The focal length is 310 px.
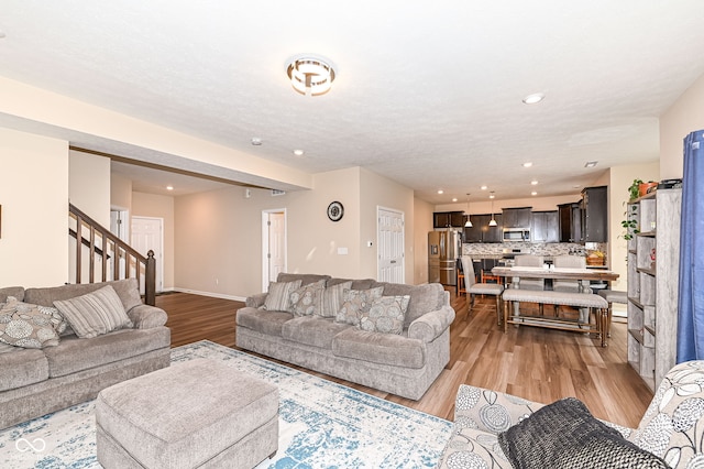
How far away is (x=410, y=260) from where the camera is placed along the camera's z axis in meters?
7.77

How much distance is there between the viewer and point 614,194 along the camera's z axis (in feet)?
18.1

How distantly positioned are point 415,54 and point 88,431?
11.6 feet

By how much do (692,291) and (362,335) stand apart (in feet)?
8.05

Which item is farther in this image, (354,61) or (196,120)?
(196,120)

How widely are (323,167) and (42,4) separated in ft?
12.9

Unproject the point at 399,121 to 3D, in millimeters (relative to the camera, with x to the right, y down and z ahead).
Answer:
(522, -1230, 3412)

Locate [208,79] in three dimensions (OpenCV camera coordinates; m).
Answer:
(-1.15, -1.24, 2.52)

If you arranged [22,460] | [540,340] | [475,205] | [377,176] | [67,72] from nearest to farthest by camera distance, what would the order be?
[22,460], [67,72], [540,340], [377,176], [475,205]

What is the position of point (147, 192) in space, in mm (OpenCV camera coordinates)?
(-5055, -1049, 7750)

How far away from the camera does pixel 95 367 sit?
2639 mm

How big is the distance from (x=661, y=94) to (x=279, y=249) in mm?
6492

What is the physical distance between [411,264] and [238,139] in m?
5.31

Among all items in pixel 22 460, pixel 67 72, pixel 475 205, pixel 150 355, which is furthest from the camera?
pixel 475 205

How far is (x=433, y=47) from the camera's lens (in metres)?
2.12

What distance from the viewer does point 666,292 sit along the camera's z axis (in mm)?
2559

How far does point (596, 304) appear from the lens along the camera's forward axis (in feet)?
12.8

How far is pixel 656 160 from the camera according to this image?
5.05 metres

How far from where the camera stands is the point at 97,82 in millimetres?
2559

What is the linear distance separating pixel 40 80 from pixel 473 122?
3990 millimetres

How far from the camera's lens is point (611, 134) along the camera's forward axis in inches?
152

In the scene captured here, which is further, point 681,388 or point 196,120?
point 196,120

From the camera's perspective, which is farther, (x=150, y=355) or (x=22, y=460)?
(x=150, y=355)
